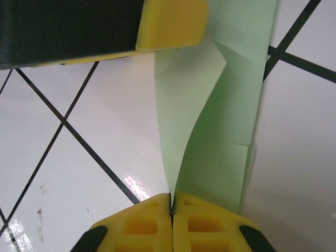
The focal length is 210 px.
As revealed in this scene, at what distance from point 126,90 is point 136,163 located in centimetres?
4.5

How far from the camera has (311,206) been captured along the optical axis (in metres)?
0.079

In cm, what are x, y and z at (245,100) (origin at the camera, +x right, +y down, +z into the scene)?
(3.6, -1.3, 9.5)

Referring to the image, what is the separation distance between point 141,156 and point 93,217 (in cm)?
5.1

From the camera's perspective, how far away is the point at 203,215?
70mm

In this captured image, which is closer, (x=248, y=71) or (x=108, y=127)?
(x=248, y=71)

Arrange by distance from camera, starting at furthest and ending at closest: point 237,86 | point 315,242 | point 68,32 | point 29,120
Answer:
point 29,120, point 237,86, point 315,242, point 68,32

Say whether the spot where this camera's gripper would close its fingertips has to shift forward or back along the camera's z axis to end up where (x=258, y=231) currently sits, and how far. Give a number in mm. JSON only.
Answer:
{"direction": "back", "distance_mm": 33}

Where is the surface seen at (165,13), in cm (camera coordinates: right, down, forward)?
(-0.1, -3.4, 6.0)

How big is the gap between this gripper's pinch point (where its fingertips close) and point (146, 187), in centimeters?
2.4

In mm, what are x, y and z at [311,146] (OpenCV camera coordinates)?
(57, 7, 81)

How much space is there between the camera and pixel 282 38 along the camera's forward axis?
0.300 ft

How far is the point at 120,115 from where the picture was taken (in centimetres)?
12.8

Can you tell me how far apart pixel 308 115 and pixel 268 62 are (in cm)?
2.9

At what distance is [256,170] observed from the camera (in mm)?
89

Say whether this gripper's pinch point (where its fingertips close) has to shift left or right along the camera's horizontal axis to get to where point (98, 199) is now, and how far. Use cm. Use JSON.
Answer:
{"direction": "left", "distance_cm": 4.5}

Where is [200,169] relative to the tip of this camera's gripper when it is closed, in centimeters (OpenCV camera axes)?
(1.4, -1.5, 0.7)

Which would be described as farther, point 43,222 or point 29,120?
point 29,120

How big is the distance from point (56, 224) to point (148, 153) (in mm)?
87

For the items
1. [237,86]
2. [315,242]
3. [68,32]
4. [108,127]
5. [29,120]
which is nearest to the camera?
[68,32]

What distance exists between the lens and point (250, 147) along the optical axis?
0.300 ft

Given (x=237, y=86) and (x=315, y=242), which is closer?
(x=315, y=242)

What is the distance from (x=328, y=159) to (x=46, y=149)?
0.563 ft

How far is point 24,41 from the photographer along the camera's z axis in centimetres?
5.0

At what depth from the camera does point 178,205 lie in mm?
77

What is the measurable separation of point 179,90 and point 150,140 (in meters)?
0.032

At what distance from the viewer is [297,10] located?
9.0 cm
